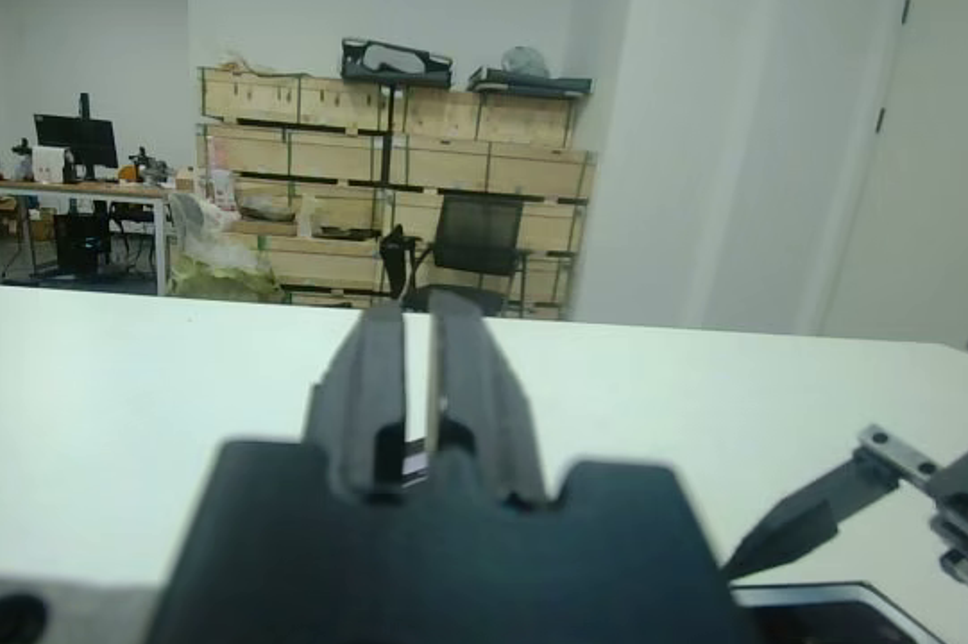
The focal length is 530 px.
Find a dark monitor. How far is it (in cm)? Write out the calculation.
Position in the image: (88, 136)
Edges: (39, 144), (114, 150)
Size in the image = √((114 - 39)² + (150 - 144)²) = 75 px
Real size ≈ 46.9 cm
Depth = focal length · real size / size in the image = 530 · 46.9 / 75 = 331.4 cm
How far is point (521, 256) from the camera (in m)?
2.884
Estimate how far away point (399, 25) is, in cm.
308.8
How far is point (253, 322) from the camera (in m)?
0.614
